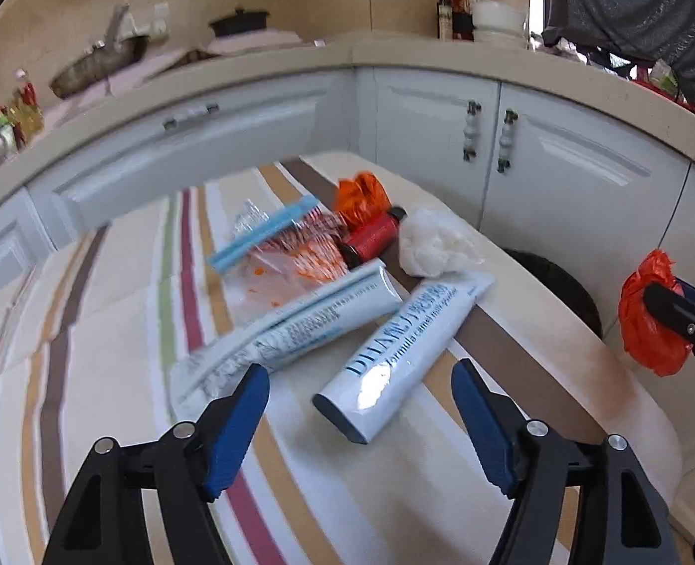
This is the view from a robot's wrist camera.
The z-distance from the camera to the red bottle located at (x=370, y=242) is 201 millimeters.
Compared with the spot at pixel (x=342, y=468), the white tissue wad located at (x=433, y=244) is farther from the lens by 61 millimeters.
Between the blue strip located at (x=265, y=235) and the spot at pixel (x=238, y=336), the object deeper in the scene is the blue strip located at (x=265, y=235).
